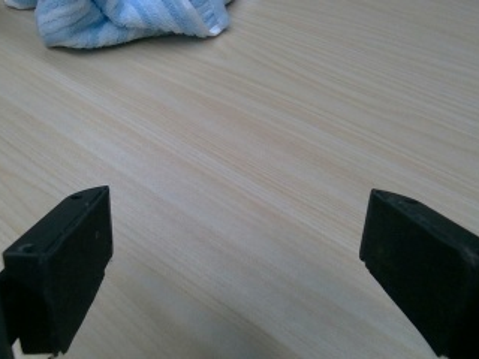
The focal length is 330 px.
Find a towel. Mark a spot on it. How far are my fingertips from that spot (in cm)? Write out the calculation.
Where the fingertips would meet: at (230, 198), depth ≈ 11.2 cm
Towel: at (80, 24), depth ≈ 22.9 cm
Forward = object depth − fingertip depth = 22.9 − 11.2 = 11.7 cm
Right of the fingertips ≈ -9.7 cm
Down from the fingertips ≈ -11.6 cm
Straight-line distance = √(forward² + right² + down²) = √(11.7² + (-9.7)² + (-11.6)²) = 19.1 cm
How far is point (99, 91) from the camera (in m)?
0.21
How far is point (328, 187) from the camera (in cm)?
18.2
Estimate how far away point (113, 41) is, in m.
0.24
